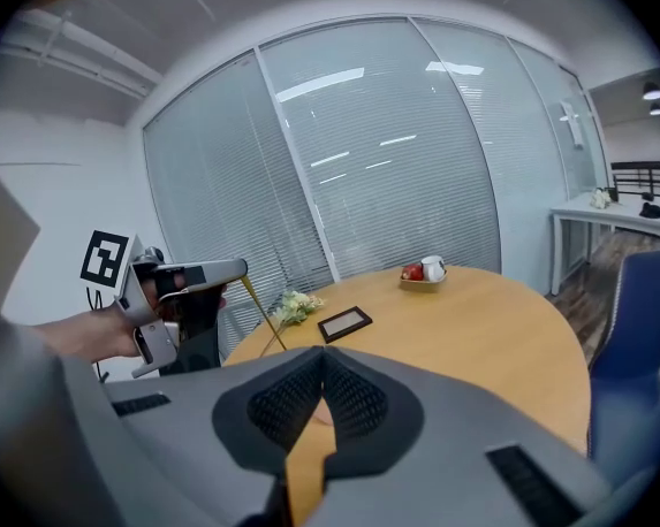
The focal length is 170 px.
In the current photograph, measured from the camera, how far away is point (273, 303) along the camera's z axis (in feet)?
3.428

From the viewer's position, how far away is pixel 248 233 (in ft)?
3.099

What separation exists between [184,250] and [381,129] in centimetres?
143.9

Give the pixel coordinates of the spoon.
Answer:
(259, 306)

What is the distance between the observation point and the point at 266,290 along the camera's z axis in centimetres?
102.6

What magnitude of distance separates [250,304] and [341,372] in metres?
1.125

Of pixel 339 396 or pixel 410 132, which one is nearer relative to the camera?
pixel 339 396

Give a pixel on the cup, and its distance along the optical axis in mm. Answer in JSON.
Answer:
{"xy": [433, 269], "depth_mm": 530}

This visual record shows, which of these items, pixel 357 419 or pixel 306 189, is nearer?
pixel 357 419

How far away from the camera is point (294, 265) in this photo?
97.7cm

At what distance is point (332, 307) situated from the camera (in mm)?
682

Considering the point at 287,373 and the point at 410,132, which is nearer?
the point at 287,373

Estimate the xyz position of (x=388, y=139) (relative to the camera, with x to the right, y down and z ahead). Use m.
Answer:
(0.313, -0.647, 0.777)

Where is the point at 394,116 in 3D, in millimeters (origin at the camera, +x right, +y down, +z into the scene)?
(354, -784, 740)

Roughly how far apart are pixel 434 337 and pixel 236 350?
0.644 m

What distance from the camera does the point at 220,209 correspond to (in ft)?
3.005

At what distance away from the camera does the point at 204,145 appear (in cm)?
81.7

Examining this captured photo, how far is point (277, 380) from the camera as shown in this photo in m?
0.067

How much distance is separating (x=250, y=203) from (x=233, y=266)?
861 mm
